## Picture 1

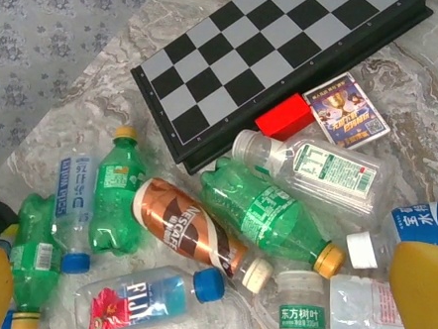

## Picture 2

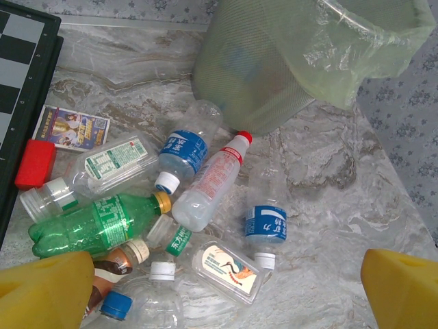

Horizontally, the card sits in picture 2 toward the left.
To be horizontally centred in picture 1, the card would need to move left.
